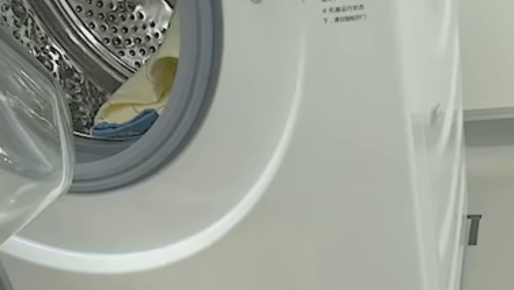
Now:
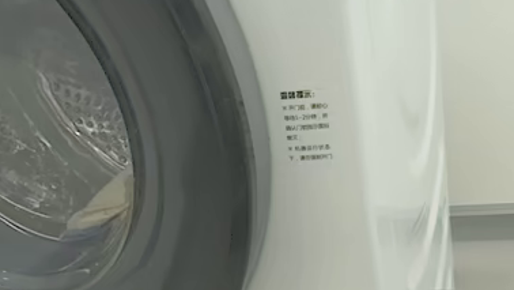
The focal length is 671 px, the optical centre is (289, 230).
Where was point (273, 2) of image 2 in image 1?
out of view
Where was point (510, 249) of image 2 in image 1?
out of view
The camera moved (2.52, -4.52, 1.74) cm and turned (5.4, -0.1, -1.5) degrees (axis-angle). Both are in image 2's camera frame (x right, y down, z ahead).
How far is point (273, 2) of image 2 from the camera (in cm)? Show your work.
In image 1: out of view, so can't triangulate
Estimated depth ~ 38.1 cm
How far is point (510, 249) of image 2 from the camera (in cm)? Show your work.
In image 1: out of view, so can't triangulate
Estimated depth ~ 112.7 cm
